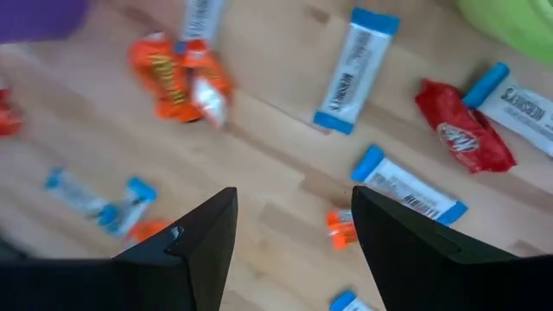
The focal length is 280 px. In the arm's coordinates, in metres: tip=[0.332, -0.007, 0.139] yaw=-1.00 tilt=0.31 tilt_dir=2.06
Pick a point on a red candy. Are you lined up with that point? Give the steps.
Red candy: at (463, 129)
Going straight down, the gripper lands at: (338, 122)
Error right in the picture ≈ 0.090 m
Error up in the picture ≈ 0.003 m
Picture right, in the arm's axes = (cos(yaw), sin(yaw)) = (cos(-1.00), sin(-1.00)) = (0.540, -0.841)
Picture up, in the arm's axes = (-sin(yaw), cos(yaw)) = (0.841, 0.540)
Move = error right × picture right + error up × picture up = 0.090 × (0.540, -0.841) + 0.003 × (0.841, 0.540) = (0.051, -0.074) m
Goal = tip + move = (0.332, -0.007) + (0.051, -0.074) = (0.383, -0.081) m
Distance to move = √(0.051² + (-0.074)²) = 0.090 m
Lined up (within 0.02 m)? 0.090 ≥ 0.02, so no
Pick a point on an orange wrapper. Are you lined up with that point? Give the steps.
Orange wrapper: at (160, 72)
Going straight down, the gripper lands at: (338, 122)
Error right in the picture ≈ -0.153 m
Error up in the picture ≈ 0.040 m
Picture right, in the arm's axes = (cos(yaw), sin(yaw)) = (cos(-1.00), sin(-1.00)) = (0.540, -0.841)
Picture up, in the arm's axes = (-sin(yaw), cos(yaw)) = (0.841, 0.540)
Move = error right × picture right + error up × picture up = -0.153 × (0.540, -0.841) + 0.040 × (0.841, 0.540) = (-0.049, 0.150) m
Goal = tip + move = (0.332, -0.007) + (-0.049, 0.150) = (0.283, 0.143) m
Distance to move = √((-0.049)² + 0.150²) = 0.158 m
Lined up (within 0.02 m)? 0.158 ≥ 0.02, so no
